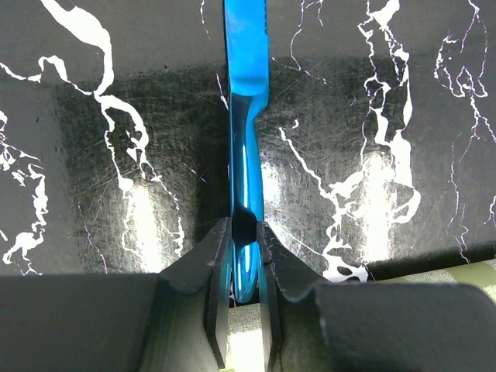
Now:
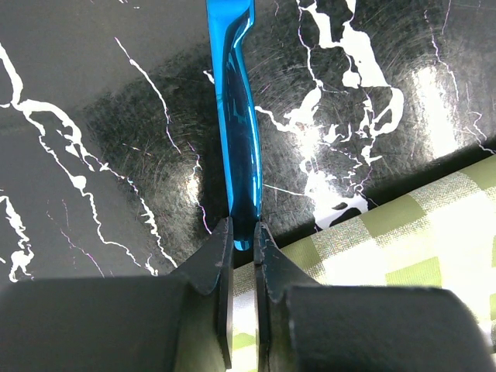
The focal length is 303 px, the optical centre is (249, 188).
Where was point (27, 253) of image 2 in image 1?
[36, 237]
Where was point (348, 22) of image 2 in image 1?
[400, 131]
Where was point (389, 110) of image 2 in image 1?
[407, 206]
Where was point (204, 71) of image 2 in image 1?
[280, 128]
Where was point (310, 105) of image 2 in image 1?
[352, 182]
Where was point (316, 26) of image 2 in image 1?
[377, 125]
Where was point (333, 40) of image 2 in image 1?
[385, 140]
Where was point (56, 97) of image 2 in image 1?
[139, 102]
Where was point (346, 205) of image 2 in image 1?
[350, 273]
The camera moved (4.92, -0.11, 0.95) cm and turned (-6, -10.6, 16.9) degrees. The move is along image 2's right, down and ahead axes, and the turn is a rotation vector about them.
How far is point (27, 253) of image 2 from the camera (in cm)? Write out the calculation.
In image 1: (36, 237)
Lens distortion: small
Without the rotation = (36, 237) rotated by (6, 10.6, -16.9) degrees = (129, 247)
Shift in x = 129 − 27 = 102 px
Pixels from centre = 129 − 249 = -120 px
Depth = (focal length × move right − pixels from centre × move ahead) ÷ shift = (303 × 4.92 − (-120) × 0.95) ÷ 102 = (1490.76 − (-114)) ÷ 102 = 1604.76 ÷ 102 = 15.7 cm
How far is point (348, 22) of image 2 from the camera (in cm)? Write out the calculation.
In image 1: (400, 131)
Lens distortion: small
Without the rotation = (400, 131) rotated by (6, 10.6, -16.9) degrees = (451, 31)
Shift in x = 451 − 348 = 103 px
Pixels from centre = 451 − 249 = 202 px
Depth = (focal length × move right − pixels from centre × move ahead) ÷ shift = (303 × 4.92 − 202 × 0.95) ÷ 103 = (1490.76 − 191.9) ÷ 103 = 1298.86 ÷ 103 = 12.6 cm
